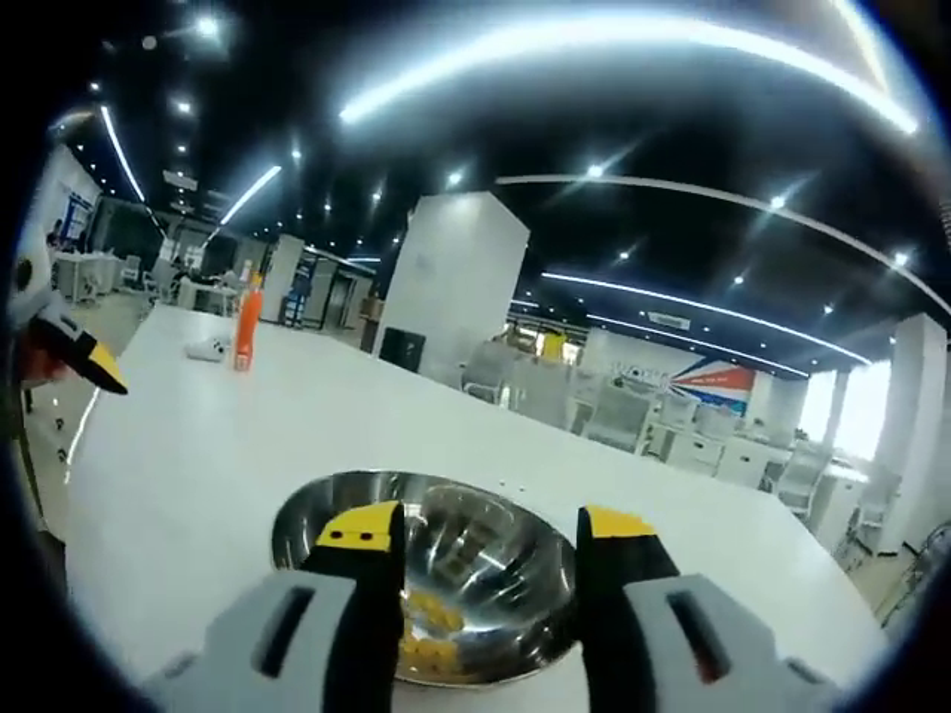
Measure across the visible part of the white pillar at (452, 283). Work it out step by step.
Actual size ≈ 143.1 cm
Opposite edges: (397, 266), (510, 301)
Size in pixels = √((510 - 397)² + (301 - 266)²) = 118 px
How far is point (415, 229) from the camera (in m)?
3.436
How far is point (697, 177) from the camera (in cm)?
200.2
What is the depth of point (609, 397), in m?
2.197
